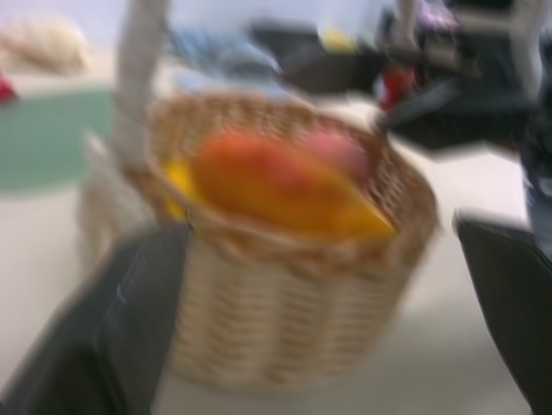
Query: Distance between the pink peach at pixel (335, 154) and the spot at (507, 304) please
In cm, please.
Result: 21.4 centimetres or so.
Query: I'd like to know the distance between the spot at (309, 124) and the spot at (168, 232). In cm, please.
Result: It comes to 26.3 centimetres.
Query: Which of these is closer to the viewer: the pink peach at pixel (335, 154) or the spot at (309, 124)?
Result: The pink peach at pixel (335, 154) is closer.
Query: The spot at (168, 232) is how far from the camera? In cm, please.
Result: Around 8.6 centimetres.
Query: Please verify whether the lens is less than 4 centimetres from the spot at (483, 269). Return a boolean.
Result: false
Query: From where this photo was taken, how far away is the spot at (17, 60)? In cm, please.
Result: That's 65.0 centimetres.
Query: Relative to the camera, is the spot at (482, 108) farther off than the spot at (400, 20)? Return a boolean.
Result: false
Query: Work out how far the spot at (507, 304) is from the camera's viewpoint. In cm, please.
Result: Somewhere near 7.9 centimetres.
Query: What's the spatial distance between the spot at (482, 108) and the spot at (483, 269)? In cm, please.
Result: They're about 10.1 centimetres apart.
